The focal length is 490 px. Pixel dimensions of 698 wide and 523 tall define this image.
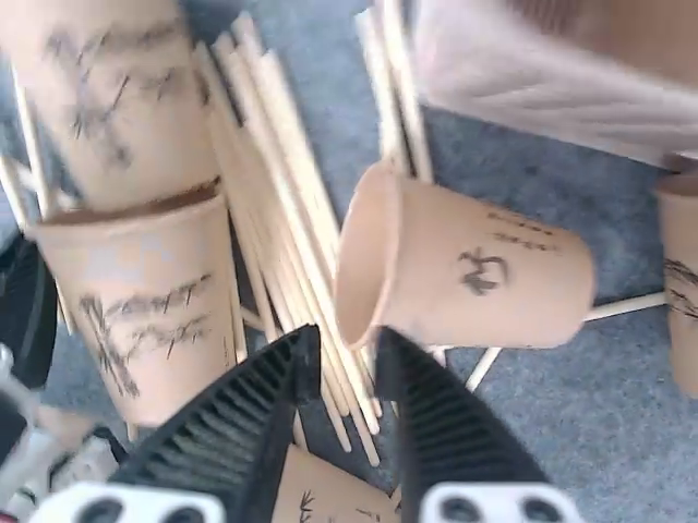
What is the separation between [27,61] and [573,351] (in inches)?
10.32

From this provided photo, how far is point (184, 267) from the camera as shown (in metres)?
0.187

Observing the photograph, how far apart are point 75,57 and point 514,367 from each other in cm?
23.2

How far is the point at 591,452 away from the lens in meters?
0.265

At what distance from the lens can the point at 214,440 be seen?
0.291ft

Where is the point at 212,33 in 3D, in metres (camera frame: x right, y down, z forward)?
(-0.066, -0.102, 0.220)

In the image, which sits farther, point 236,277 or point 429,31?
point 236,277

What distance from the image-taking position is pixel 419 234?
15.2 cm

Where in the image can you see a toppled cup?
(480, 274)

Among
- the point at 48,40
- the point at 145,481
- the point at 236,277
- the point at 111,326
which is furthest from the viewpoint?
the point at 236,277

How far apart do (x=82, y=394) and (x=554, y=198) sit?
265mm

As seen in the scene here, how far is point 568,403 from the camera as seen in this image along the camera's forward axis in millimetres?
258

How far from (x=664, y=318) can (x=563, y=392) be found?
61mm

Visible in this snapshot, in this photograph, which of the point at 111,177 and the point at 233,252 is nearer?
the point at 111,177

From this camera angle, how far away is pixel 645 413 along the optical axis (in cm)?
25.8

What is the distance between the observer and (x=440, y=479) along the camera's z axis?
8.2 centimetres

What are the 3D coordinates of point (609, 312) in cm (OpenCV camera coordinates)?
(12.2, 2.5, 24.2)

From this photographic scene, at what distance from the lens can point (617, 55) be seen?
212mm
